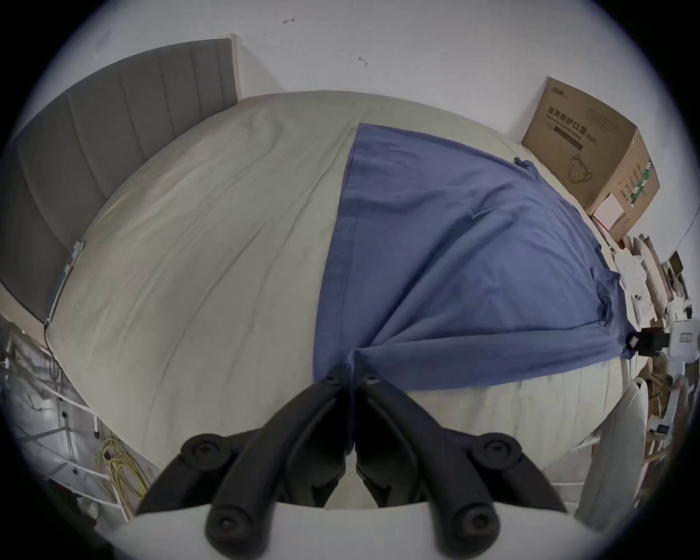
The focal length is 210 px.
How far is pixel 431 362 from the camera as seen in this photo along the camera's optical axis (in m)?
0.127

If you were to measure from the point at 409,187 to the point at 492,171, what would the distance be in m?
0.229

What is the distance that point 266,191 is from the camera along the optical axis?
0.211 metres

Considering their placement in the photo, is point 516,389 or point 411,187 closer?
point 516,389

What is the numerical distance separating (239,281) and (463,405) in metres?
0.195

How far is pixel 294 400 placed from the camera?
0.241ft

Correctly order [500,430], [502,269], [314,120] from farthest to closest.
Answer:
[314,120]
[502,269]
[500,430]

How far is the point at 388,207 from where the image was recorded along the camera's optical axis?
0.680ft

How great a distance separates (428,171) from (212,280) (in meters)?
0.303

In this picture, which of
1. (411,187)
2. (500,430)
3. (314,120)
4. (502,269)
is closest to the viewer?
(500,430)

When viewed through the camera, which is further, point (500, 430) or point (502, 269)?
point (502, 269)

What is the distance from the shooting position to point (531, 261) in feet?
0.626

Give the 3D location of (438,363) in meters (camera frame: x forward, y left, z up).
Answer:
(0.127, -0.060, -0.057)

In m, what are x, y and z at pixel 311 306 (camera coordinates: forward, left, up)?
(0.144, 0.028, -0.018)

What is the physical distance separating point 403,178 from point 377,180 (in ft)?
0.129

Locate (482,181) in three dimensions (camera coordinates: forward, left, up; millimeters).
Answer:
(268, -216, 163)

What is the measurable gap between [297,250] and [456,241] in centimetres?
15.0

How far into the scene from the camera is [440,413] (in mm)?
116

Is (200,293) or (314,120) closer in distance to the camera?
(200,293)

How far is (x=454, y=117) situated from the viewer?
0.616 metres

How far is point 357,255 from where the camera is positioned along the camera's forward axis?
171 mm

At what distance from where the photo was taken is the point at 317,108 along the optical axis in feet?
1.447

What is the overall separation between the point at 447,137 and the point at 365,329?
1.675ft
